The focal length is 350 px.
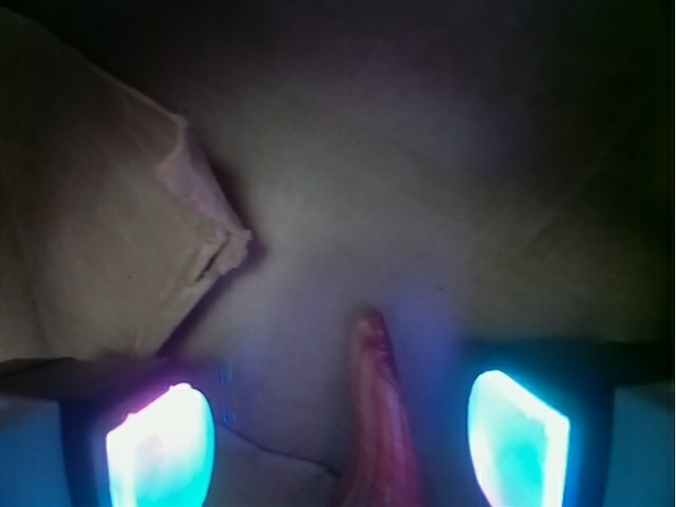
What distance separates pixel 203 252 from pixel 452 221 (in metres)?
0.048

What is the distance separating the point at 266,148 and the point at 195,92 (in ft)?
0.058

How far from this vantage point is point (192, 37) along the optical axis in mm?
64

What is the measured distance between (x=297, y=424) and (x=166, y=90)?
73 mm

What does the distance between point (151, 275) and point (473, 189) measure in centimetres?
6.5

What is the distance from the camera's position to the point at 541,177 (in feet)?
0.205

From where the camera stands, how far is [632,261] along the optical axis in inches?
2.53

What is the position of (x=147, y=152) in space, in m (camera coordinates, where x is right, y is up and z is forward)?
(-0.034, 0.021, 0.067)

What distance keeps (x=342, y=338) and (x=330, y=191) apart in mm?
30

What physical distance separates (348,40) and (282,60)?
1.3 centimetres

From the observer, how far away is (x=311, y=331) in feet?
0.233

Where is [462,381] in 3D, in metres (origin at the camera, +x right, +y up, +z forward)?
(0.029, -0.025, 0.070)

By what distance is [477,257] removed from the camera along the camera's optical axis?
0.067 m

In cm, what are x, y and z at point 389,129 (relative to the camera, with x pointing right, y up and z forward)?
(1.3, 2.4, 6.5)

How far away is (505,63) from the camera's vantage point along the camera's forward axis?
5.7 centimetres

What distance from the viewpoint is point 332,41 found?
0.060 metres

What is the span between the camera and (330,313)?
0.070 metres

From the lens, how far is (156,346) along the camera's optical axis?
71 millimetres
